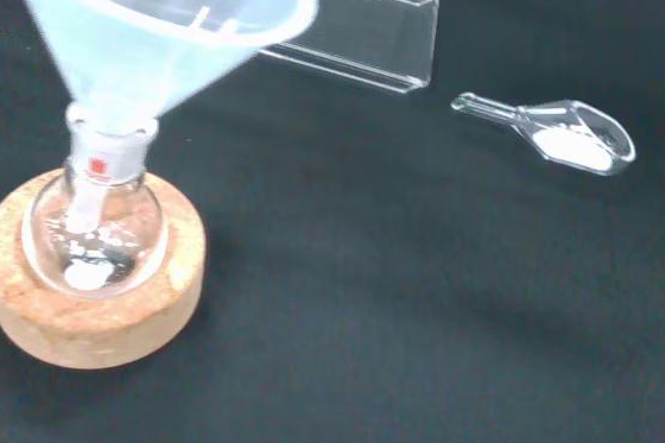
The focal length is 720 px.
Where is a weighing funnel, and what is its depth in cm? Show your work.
Location: (561, 137)
Endpoints: (459, 96), (635, 155)
Span in the image = √((635 - 459)² + (155 - 96)²) = 186 px
Real span ≈ 10.6 cm
Depth = focal length × real span / span in the image = 720 × 10.6 / 186 = 41.0 cm
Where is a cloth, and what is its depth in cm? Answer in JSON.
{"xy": [399, 342], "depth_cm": 31.5}
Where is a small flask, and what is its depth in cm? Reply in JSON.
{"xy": [94, 238], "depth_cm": 25.0}
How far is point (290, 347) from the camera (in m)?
0.301
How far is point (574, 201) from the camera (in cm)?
40.0
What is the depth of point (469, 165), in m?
0.397
